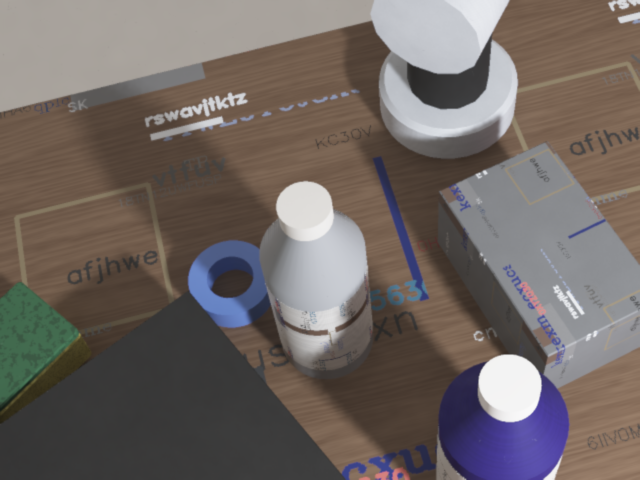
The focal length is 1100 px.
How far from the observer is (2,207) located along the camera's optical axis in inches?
32.04

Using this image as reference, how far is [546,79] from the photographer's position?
0.832m

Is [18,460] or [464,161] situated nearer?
[18,460]

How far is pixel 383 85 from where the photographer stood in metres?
0.799

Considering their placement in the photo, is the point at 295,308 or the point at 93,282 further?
the point at 93,282

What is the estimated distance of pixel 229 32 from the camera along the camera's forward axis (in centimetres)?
205.6

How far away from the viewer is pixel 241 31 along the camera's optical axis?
2.054 meters

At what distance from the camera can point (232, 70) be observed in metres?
0.860

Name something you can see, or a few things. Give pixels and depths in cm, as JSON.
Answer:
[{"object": "box", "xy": [543, 264], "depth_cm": 67.9}]

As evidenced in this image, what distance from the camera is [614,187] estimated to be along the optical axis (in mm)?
780

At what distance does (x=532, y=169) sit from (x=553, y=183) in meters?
0.017

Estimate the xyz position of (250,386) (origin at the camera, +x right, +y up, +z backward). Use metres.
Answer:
(-0.042, -0.089, -0.674)

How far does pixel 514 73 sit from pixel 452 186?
132 millimetres

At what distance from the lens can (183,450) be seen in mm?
657

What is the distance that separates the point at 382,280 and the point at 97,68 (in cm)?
140.1

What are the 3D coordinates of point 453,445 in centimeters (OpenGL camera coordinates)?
(6.9, -10.7, -57.3)

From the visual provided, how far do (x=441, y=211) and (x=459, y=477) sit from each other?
0.200 m
